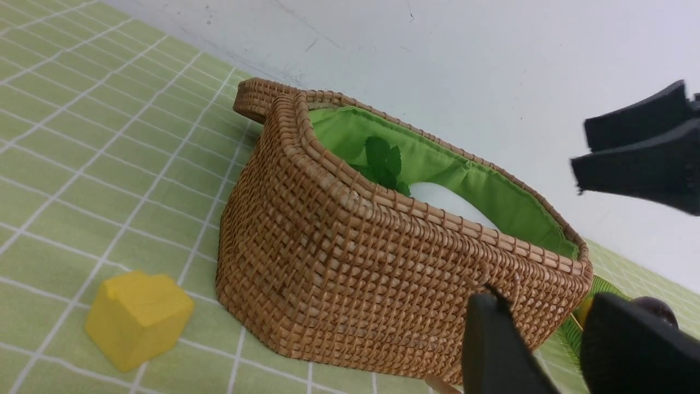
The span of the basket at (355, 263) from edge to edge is 27 cm.
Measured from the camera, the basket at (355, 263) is 28 cm away.
